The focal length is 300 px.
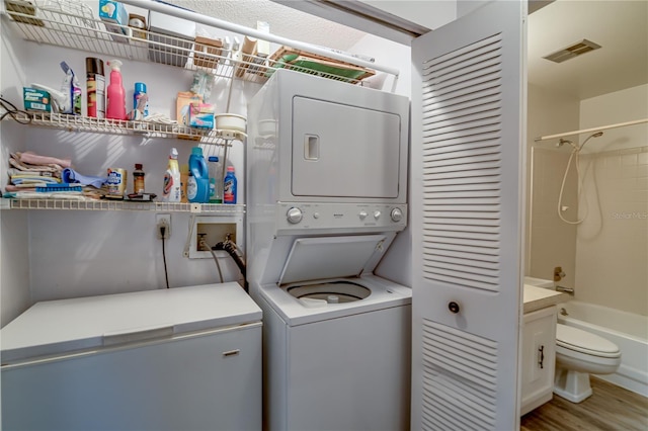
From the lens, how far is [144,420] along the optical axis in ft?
4.40

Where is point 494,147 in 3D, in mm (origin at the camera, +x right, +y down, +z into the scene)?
(755, -303, 1307)

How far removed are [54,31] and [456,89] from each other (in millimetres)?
2236

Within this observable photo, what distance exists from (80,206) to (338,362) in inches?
62.8

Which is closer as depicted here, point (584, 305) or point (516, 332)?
point (516, 332)

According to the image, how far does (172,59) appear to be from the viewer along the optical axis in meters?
2.00

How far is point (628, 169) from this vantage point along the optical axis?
3514mm

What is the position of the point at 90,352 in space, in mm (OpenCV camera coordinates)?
(-998, 586, 1262)

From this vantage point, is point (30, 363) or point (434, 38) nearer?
point (30, 363)

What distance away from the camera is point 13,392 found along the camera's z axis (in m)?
1.16

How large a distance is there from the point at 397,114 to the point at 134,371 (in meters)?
1.96

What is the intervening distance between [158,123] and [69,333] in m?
1.16

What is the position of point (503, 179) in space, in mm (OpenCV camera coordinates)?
(777, -155, 1276)

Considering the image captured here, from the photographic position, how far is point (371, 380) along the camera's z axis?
1682 millimetres

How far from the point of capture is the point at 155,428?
136 cm

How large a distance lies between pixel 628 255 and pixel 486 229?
11.8ft

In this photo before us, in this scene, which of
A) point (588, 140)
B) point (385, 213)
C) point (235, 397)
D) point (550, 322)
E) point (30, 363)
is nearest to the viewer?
point (30, 363)

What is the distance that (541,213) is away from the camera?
3.62 m

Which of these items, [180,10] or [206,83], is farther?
[206,83]

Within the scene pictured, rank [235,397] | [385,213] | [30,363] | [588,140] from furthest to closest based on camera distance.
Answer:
1. [588,140]
2. [385,213]
3. [235,397]
4. [30,363]

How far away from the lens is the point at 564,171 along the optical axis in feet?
12.6

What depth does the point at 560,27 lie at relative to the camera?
2.42 m

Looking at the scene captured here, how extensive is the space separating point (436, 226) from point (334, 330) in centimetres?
77
